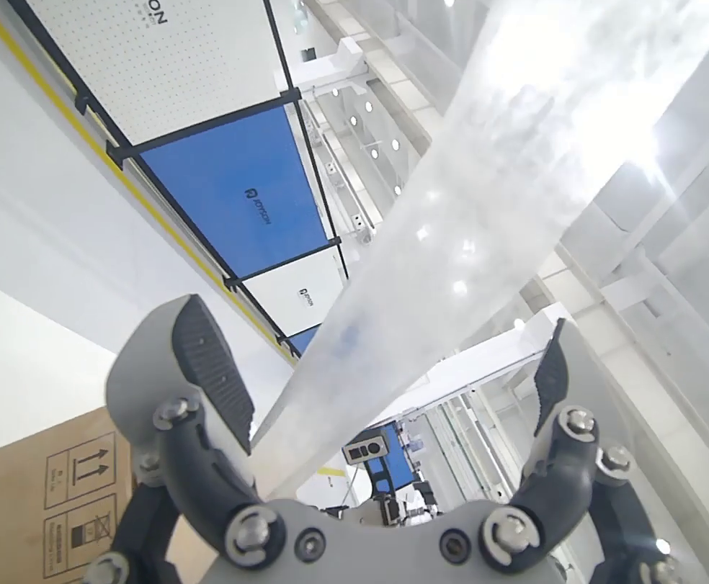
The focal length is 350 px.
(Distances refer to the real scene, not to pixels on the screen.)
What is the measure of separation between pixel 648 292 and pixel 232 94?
30.238ft

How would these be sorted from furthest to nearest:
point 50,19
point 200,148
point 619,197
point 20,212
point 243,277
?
point 619,197, point 243,277, point 200,148, point 50,19, point 20,212

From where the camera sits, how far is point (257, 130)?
2320 millimetres

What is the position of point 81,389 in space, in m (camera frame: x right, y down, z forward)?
(-0.320, 0.114, 0.412)

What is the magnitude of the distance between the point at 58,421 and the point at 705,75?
8782mm

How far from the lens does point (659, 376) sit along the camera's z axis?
652.6cm

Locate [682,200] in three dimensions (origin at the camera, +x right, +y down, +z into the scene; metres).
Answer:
(6.481, -1.838, 6.083)

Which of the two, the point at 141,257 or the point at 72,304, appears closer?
the point at 72,304

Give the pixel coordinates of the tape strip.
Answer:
(488,161)

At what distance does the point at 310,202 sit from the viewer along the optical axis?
2952 millimetres

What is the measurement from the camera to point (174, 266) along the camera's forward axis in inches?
93.58

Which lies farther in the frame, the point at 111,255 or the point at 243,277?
the point at 243,277

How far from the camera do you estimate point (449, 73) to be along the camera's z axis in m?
9.610

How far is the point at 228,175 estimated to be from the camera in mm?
2506

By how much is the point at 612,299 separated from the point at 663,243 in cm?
156.6

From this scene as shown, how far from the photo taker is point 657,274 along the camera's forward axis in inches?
273.79

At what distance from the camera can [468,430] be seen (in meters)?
8.323

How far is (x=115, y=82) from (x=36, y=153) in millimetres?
661
